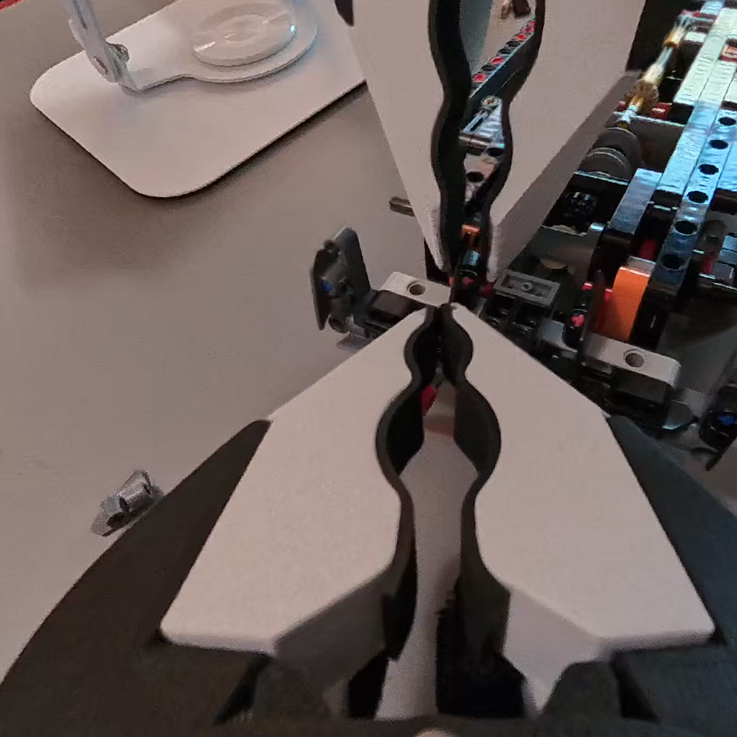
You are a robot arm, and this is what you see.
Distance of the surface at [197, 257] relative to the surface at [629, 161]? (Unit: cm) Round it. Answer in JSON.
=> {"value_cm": 19}
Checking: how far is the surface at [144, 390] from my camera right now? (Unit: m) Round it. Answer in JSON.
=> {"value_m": 0.24}
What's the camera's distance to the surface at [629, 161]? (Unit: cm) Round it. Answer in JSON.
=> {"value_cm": 18}
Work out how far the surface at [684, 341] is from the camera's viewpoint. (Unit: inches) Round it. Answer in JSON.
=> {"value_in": 8}
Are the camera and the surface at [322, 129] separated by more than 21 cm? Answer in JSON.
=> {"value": true}
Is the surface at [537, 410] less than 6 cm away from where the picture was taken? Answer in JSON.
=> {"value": false}
